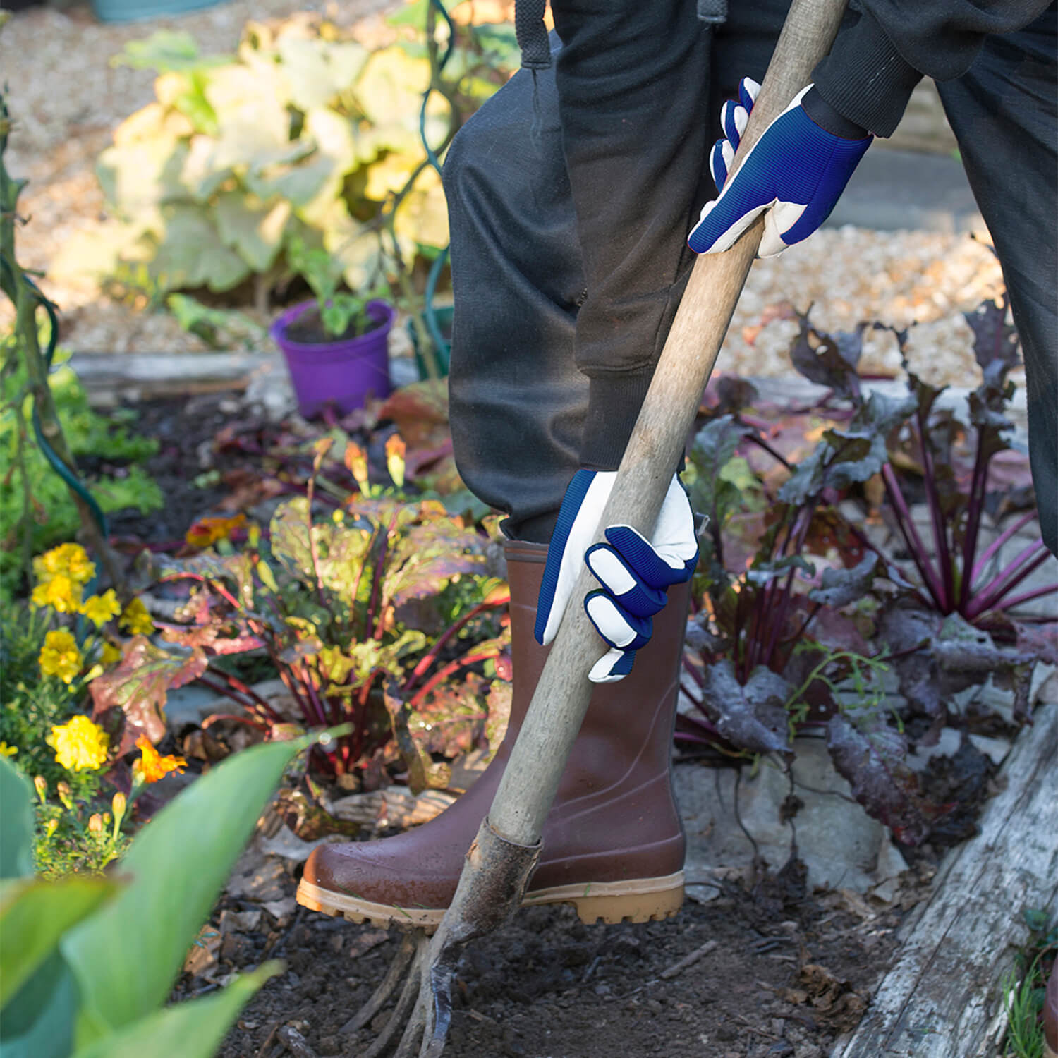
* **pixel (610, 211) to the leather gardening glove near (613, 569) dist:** 0.3 metres
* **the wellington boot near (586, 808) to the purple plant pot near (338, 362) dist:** 1.0 metres
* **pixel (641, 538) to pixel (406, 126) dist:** 1.5 metres
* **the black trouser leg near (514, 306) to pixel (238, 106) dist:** 1.5 metres
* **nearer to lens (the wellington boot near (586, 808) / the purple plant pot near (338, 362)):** the wellington boot
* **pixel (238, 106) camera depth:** 2.7 metres
